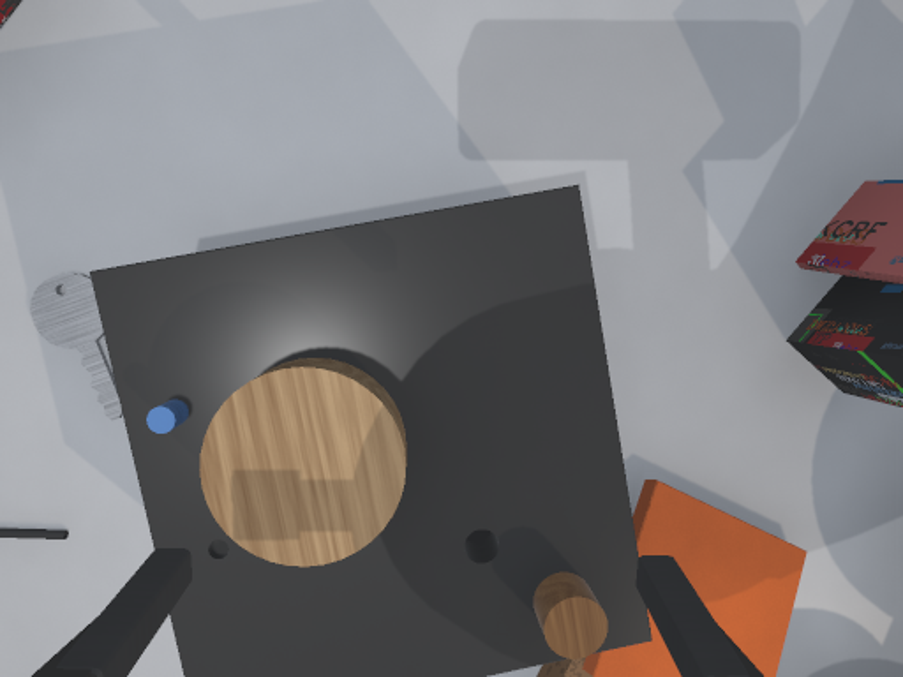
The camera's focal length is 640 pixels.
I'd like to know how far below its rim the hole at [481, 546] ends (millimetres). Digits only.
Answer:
15
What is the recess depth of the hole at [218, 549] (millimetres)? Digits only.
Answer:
3
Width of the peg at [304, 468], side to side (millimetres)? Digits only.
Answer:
49
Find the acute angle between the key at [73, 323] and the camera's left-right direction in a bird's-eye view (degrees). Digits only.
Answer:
80
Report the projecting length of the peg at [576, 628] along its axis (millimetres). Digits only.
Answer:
15
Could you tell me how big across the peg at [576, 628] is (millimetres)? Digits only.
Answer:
17
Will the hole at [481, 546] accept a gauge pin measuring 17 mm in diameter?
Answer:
No
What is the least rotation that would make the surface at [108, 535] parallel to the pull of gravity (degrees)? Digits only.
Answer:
90
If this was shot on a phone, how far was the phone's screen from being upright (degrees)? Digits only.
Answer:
84
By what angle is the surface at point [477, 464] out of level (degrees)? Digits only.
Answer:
0
